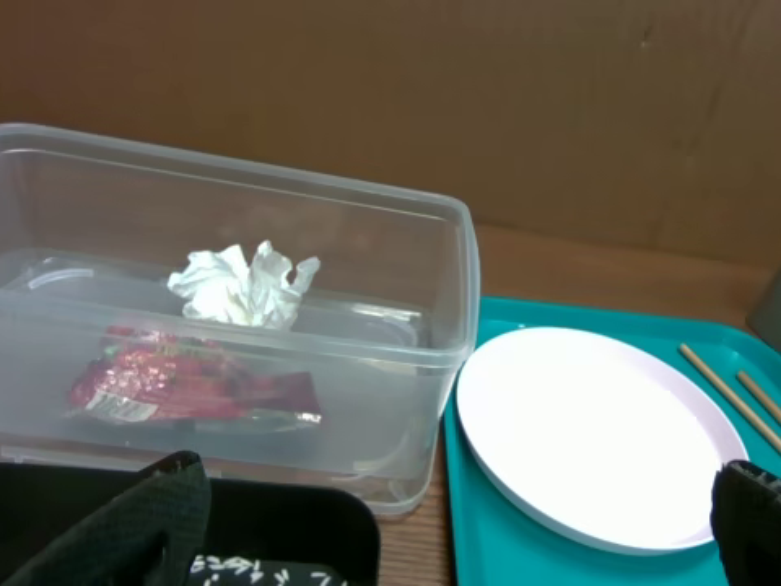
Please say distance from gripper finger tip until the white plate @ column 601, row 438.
26.7 cm
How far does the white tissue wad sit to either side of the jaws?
13.9 cm left
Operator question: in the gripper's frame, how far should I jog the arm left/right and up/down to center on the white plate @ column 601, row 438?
8.8 cm right, 16.0 cm down
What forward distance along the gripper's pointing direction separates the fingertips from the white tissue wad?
22.4 cm
